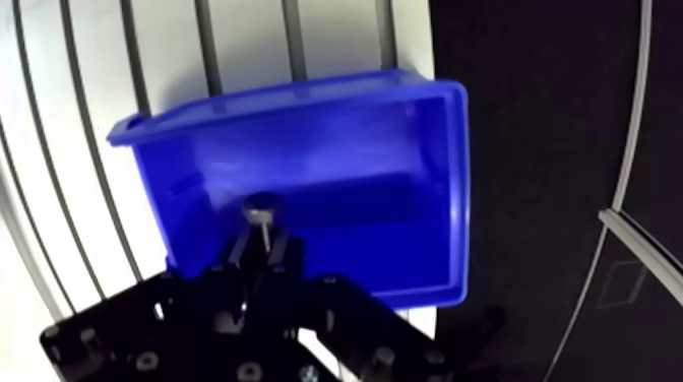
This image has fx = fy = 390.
In the depth comparison of the spot at 377,354 and the spot at 445,291, the closer one is the spot at 377,354.
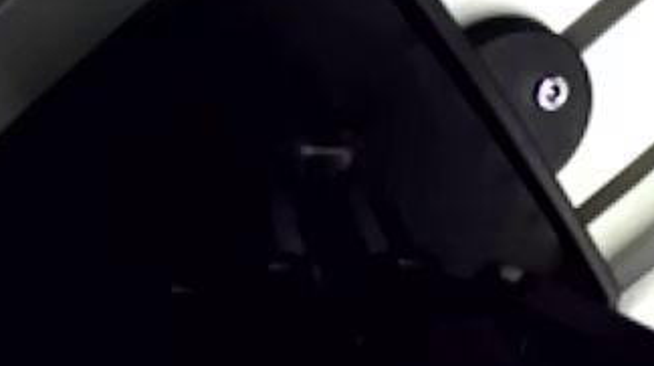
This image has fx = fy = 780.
In the depth comparison of the spot at 390,211 and the spot at 144,9, the closer one is the spot at 144,9.
